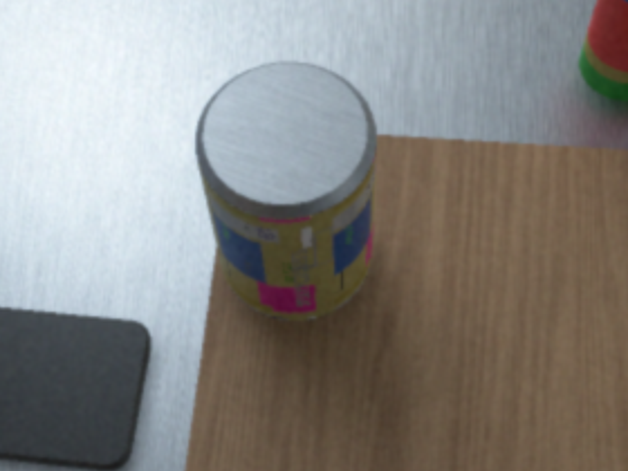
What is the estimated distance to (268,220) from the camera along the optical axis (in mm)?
453

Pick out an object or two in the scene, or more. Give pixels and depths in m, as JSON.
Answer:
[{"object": "can", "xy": [290, 187], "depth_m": 0.451}]

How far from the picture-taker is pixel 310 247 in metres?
0.475

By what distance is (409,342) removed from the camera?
1.765 ft

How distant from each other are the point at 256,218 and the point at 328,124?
4.9 cm

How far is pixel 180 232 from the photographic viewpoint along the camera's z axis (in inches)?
22.40

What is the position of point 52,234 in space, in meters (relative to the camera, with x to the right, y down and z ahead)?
(-0.131, -0.001, 0.570)

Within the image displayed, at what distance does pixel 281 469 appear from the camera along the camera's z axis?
1.674ft

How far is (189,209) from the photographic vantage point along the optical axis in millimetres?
575

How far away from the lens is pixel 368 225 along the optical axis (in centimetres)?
50.5

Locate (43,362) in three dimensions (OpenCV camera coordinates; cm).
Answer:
(-12.7, 5.9, 52.9)

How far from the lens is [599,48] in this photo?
575 millimetres
